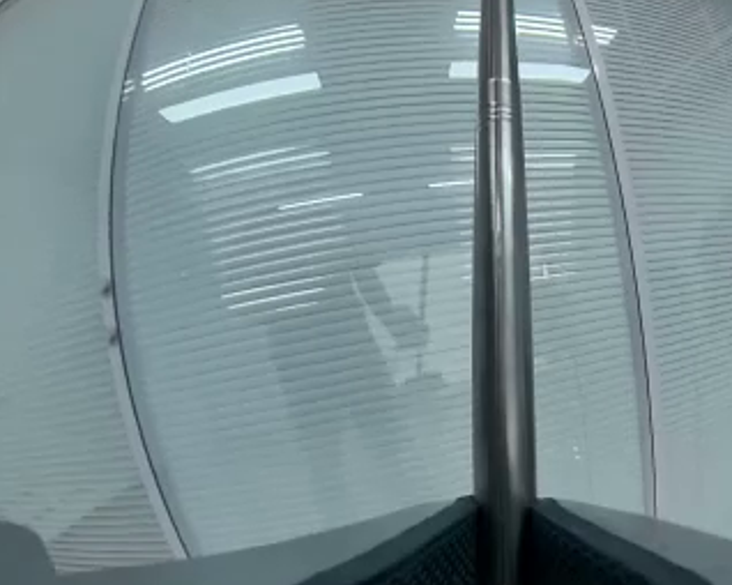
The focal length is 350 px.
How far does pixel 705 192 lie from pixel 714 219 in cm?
7.3

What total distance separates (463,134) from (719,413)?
890 mm

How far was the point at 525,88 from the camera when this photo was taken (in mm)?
616

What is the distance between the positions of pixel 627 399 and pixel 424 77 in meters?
0.79

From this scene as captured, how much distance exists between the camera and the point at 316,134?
0.66 m

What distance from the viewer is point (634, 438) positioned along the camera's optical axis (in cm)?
54.2

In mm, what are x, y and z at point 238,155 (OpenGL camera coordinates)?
(-248, 252, -677)

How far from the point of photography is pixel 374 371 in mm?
618

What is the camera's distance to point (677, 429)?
52.3cm

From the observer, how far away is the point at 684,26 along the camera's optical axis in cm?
57.9

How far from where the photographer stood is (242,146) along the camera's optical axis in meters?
0.68

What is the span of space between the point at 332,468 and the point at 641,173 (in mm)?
873

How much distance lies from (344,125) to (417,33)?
0.26 m

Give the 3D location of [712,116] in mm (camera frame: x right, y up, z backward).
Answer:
(827, 509, -555)

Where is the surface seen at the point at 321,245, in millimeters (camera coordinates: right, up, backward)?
(-80, 82, -644)

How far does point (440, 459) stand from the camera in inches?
23.35

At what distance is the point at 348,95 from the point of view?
66.1 cm

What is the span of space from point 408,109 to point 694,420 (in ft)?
3.06
